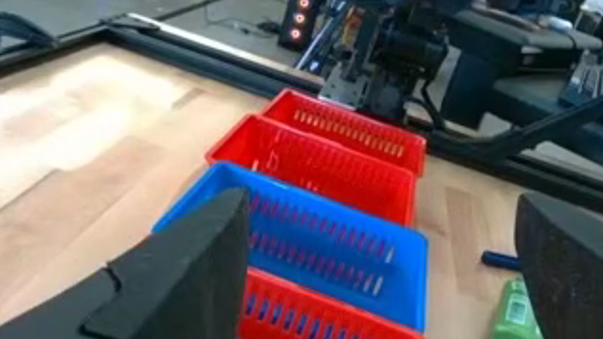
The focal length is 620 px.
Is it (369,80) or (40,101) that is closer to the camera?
(40,101)

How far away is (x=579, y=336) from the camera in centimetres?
8.6

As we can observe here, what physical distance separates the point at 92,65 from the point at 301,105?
234 millimetres

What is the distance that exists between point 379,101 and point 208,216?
0.66 meters

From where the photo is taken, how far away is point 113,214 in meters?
0.43

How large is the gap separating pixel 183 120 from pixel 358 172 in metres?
0.18

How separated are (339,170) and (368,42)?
263 mm

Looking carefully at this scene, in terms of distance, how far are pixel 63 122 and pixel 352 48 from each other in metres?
0.35

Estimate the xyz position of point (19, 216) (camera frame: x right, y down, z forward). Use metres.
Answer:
(-0.178, 0.029, 0.403)

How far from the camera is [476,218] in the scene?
1.933 ft

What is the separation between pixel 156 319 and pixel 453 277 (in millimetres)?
445

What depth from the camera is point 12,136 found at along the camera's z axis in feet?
1.58

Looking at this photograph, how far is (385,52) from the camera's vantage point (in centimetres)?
72.3

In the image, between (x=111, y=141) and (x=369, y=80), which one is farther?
(x=369, y=80)

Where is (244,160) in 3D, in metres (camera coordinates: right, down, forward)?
(-0.045, -0.008, 0.499)

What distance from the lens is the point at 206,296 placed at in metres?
0.08

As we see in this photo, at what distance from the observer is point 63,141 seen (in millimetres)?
494

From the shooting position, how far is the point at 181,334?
0.08 meters

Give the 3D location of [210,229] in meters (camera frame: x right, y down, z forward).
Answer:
(-0.013, 0.008, 0.090)

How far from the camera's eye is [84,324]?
0.210 ft
